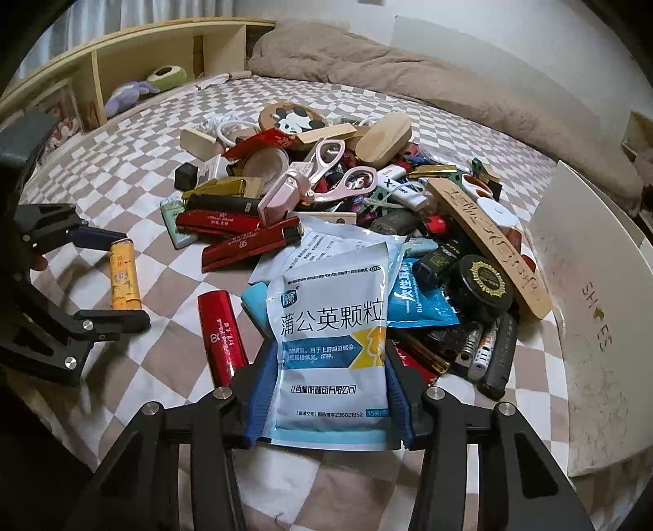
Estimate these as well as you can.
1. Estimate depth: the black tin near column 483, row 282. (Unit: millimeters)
143 mm
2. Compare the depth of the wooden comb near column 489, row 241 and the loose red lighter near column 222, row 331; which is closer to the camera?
The loose red lighter
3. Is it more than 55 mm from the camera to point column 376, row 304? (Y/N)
Y
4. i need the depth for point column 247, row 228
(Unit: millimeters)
188 mm
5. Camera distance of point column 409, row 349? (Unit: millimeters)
144 mm
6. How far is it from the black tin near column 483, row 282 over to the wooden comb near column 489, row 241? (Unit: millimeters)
61 mm
